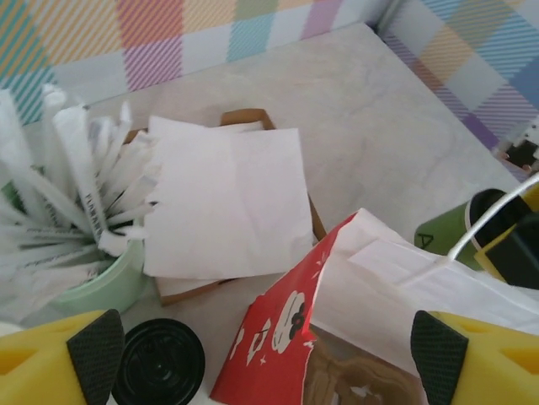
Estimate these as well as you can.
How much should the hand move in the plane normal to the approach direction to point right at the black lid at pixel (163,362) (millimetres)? 105 mm to the left and 223 mm down
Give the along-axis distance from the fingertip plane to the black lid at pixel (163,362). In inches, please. 6.5 in
